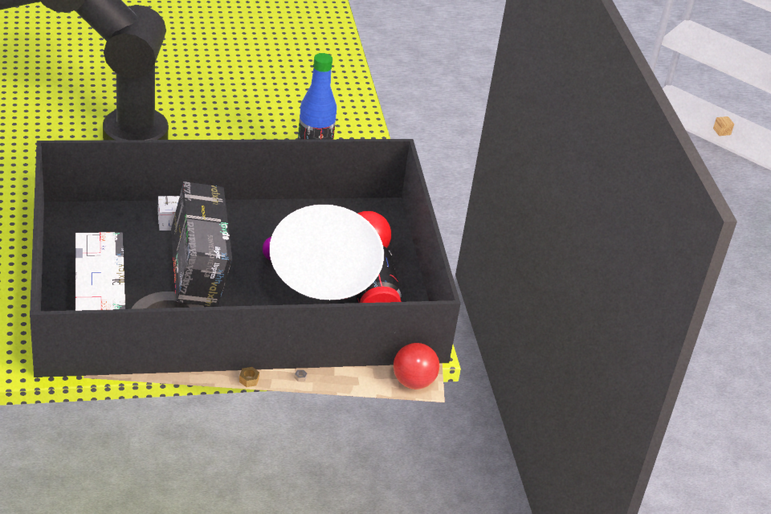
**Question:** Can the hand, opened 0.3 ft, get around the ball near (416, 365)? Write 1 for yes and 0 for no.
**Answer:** 1

